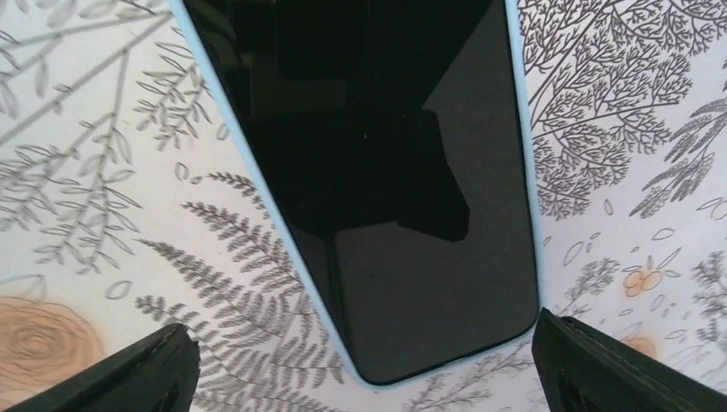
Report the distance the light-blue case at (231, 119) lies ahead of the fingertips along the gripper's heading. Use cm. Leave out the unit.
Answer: 2.3
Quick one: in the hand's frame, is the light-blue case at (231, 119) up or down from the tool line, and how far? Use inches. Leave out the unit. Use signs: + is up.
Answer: 2.0
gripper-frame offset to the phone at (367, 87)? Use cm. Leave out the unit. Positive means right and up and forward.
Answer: (-0.2, 5.9, 2.9)
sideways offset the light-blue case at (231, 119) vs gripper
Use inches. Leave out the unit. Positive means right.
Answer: -1.5
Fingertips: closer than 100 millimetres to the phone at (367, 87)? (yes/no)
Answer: yes
